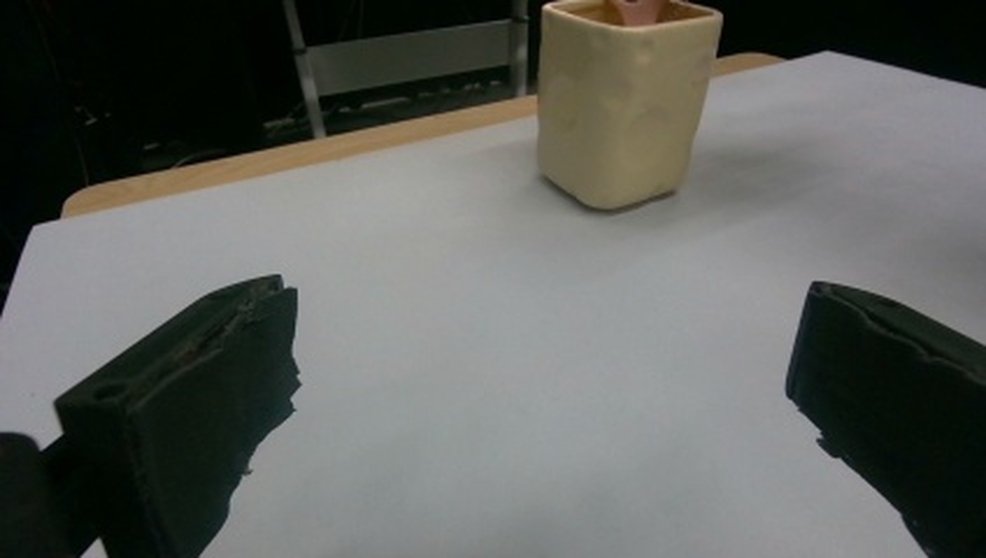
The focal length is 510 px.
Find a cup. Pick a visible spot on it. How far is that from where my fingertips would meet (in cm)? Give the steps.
Where the fingertips would meet: pixel (536, 313), depth ~ 11.4 cm
Cup: pixel (624, 75), depth ~ 26.6 cm
Ahead = object depth - fingertip depth = 26.6 - 11.4 = 15.2 cm
Right of the fingertips ~ 6.0 cm
Down from the fingertips ~ -11.5 cm
Distance = sqrt(ahead**2 + right**2 + down**2) = sqrt(15.2**2 + 6.0**2 + (-11.5)**2) = 20.0 cm
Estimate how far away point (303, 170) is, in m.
0.379
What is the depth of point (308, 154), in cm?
44.6
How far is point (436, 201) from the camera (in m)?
0.341
